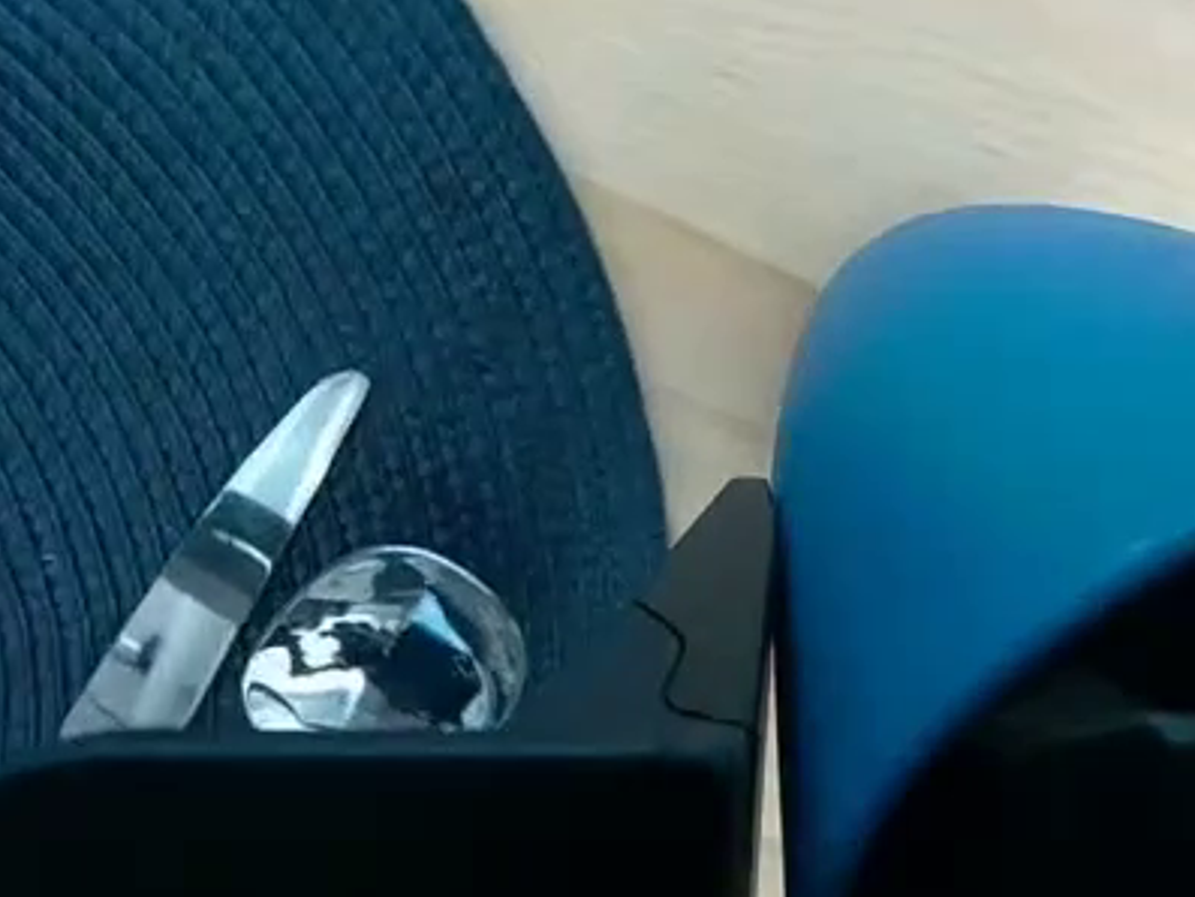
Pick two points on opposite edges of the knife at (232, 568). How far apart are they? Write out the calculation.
Actual size: about 1.5 cm
Opposite edges: (188, 539), (261, 588)
Size in the image = sqrt((261 - 188)^2 + (588 - 539)^2) = 88 px
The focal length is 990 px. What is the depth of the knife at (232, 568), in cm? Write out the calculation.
Depth = focal length * actual size / size in the image = 990 * 1.5 / 88 = 16.9 cm
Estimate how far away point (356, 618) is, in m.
0.14
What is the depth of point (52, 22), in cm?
15.3
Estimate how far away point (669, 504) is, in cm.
16.7
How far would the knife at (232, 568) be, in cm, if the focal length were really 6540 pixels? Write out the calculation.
Depth = focal length * actual size / size in the image = 6540 * 1.5 / 88 = 111.5 cm
